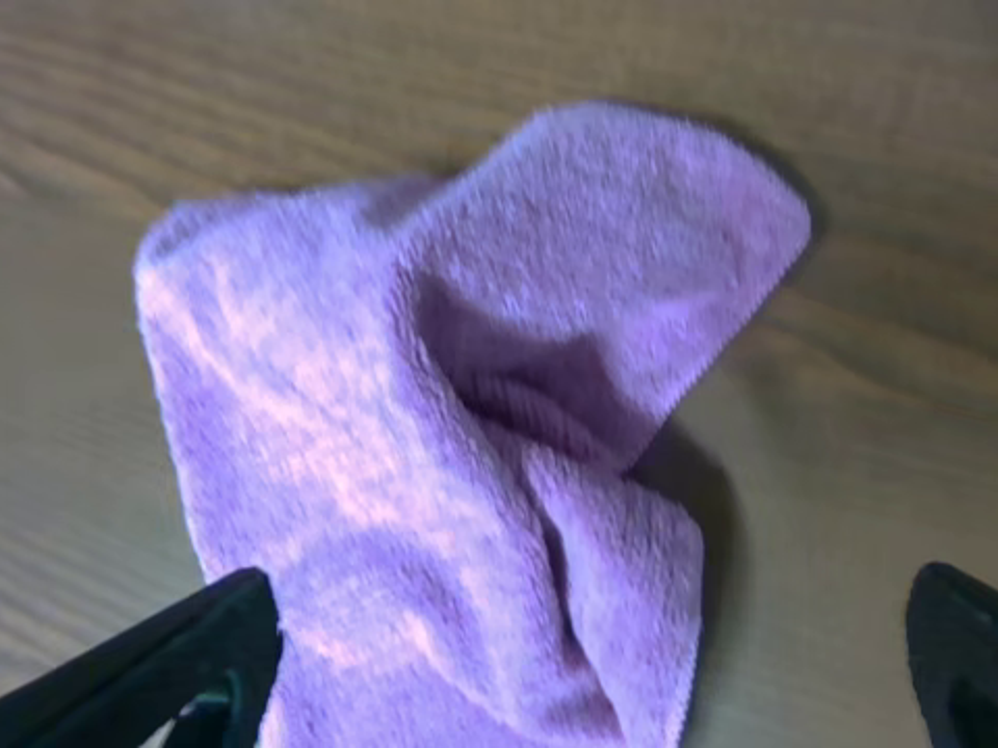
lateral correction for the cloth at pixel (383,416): left by 6.5 cm
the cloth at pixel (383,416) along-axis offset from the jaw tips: 11.9 cm
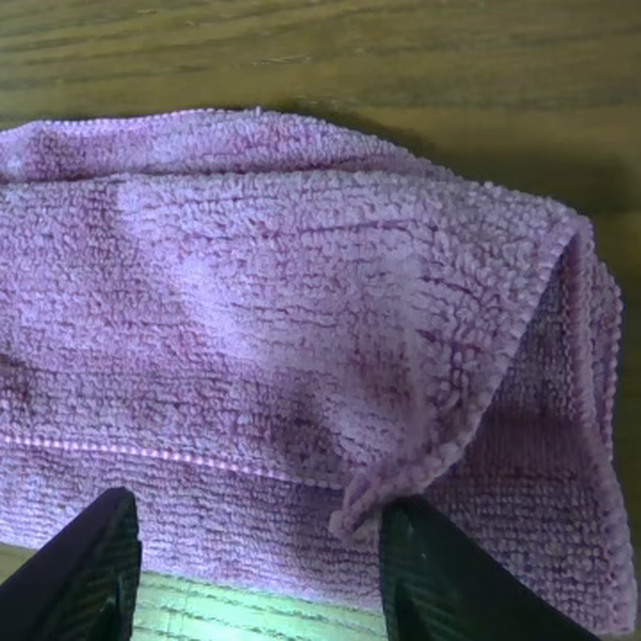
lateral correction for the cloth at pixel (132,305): left by 2.9 cm
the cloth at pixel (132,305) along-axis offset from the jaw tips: 5.6 cm
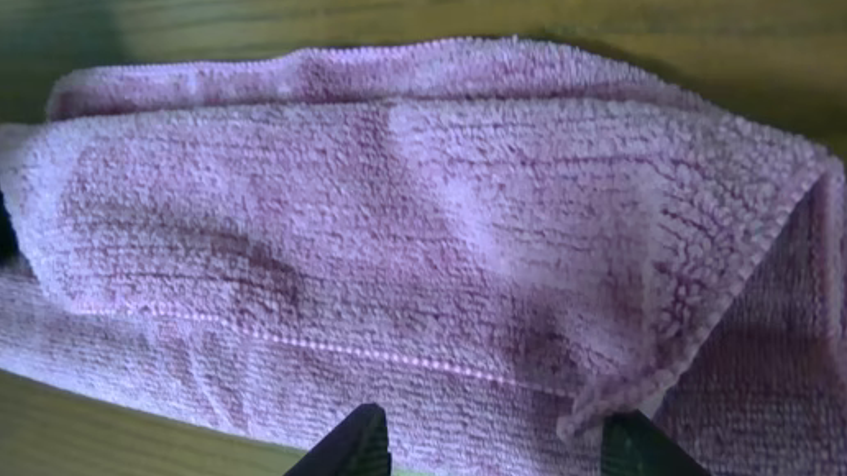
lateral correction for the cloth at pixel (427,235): left by 1.5 cm
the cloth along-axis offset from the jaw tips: 4.7 cm
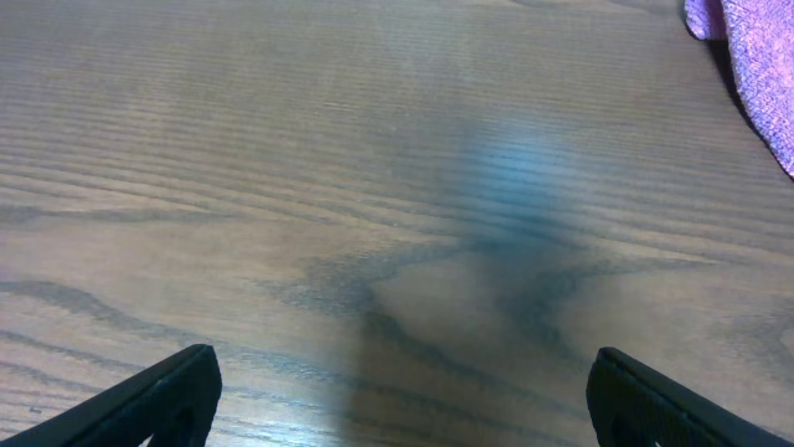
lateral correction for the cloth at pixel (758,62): right by 22.2 cm
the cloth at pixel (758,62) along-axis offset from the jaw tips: 19.6 cm
